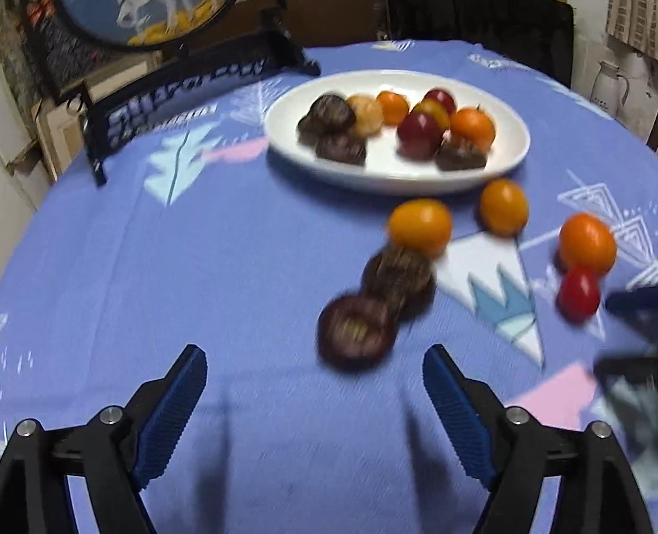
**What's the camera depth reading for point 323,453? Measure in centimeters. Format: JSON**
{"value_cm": 13.4}

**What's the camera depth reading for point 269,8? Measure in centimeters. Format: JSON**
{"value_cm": 41.1}

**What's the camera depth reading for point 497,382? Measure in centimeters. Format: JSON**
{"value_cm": 14.5}

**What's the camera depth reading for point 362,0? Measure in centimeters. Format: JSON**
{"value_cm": 90.9}

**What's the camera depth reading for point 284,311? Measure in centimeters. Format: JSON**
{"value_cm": 18.9}

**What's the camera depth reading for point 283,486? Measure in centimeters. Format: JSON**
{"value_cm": 12.4}

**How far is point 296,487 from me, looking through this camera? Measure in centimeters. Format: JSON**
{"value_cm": 12.3}

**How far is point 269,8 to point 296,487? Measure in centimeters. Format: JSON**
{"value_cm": 61.2}

